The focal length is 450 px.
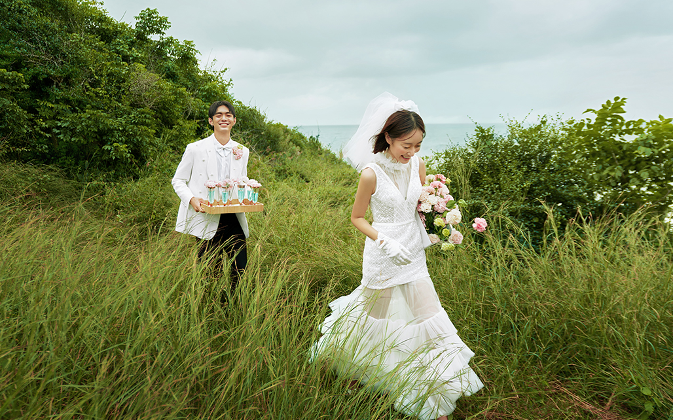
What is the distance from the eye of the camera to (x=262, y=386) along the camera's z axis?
1999mm

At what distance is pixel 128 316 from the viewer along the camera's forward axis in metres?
2.25

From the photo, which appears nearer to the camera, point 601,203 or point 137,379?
point 137,379

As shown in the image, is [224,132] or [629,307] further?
[224,132]

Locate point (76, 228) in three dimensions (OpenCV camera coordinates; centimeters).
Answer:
(-188, 14, 326)

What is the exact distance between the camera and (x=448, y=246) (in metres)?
2.76

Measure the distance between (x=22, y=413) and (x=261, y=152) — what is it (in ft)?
33.7

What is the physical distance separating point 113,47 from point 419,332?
30.9 ft

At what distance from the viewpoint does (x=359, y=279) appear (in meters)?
3.87

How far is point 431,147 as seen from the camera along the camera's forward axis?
22.7 ft

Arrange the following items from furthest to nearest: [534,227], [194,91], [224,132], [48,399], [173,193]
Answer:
[194,91] → [173,193] → [534,227] → [224,132] → [48,399]

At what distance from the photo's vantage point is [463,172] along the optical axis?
5.22 metres

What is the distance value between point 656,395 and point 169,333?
2607mm

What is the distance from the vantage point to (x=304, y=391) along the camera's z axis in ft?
6.78

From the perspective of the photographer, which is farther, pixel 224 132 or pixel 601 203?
pixel 601 203

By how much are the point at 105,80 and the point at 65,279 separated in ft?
22.1

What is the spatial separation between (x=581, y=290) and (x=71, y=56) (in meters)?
8.42

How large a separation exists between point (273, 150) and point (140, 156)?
491 centimetres

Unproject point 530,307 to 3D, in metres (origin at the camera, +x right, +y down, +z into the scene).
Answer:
(1.35, 0.68, 3.09)

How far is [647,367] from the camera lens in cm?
253

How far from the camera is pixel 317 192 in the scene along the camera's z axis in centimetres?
773

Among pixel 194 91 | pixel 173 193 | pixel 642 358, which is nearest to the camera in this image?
pixel 642 358

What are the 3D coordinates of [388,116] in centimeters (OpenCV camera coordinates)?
(33, -59, 279)
